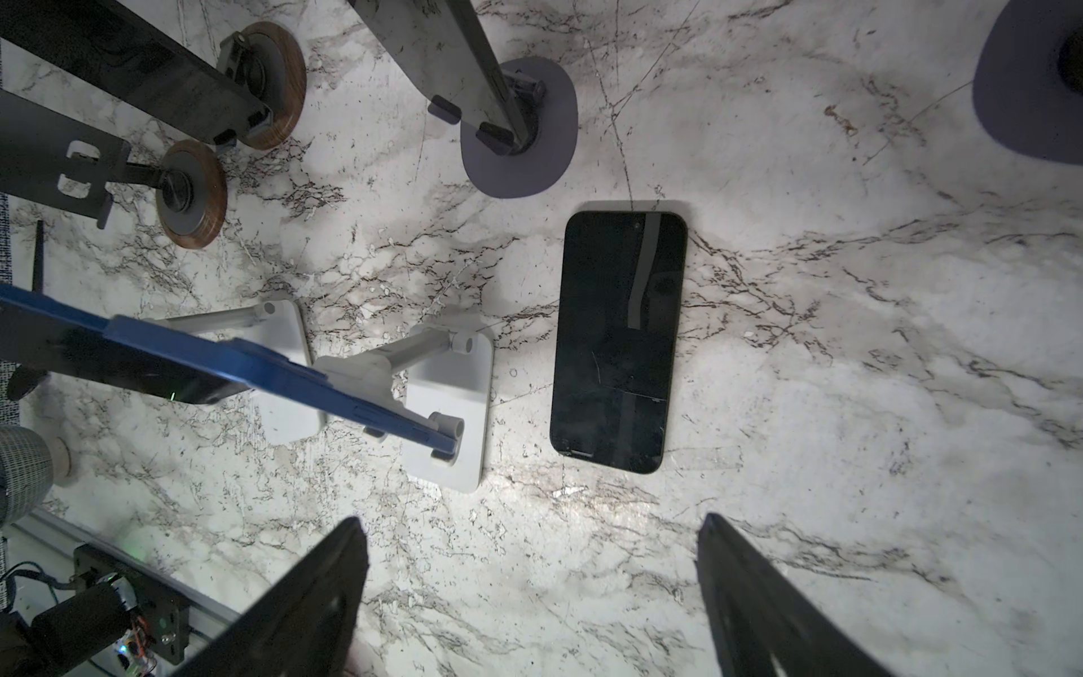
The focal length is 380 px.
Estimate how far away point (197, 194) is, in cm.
34.6
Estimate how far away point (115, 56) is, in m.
0.230
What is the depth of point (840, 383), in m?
0.199
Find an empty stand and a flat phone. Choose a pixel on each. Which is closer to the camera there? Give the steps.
Empty stand: pixel (188, 193), depth ≈ 34.5 cm
Flat phone: pixel (618, 340), depth ≈ 22.7 cm
Depths: 22.7 < 34.5
Answer: flat phone
